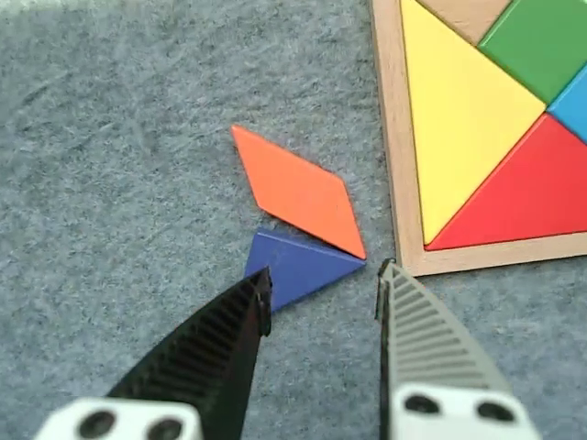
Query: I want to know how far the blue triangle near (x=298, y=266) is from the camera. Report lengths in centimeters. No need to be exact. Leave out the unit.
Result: 17
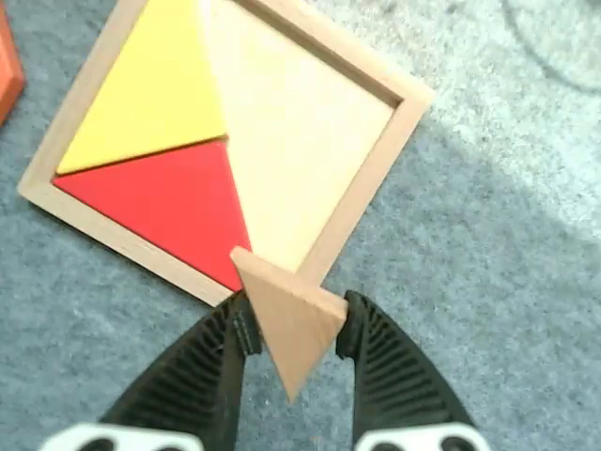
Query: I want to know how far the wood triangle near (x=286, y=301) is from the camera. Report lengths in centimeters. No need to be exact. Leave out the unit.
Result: 11
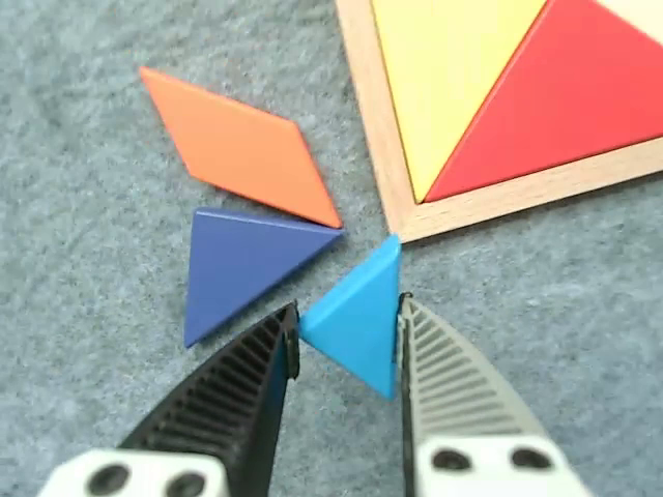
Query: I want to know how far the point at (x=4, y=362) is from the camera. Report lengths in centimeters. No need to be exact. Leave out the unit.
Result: 17
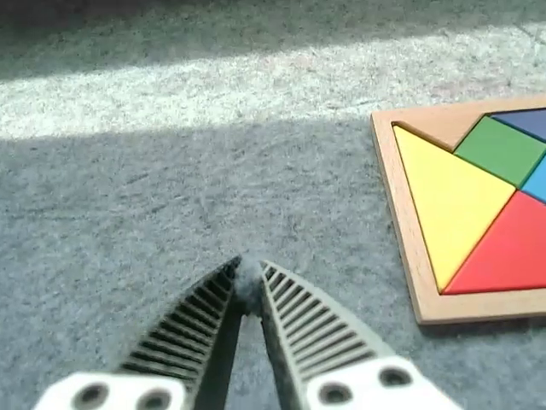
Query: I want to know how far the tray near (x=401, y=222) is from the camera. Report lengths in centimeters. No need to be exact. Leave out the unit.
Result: 18
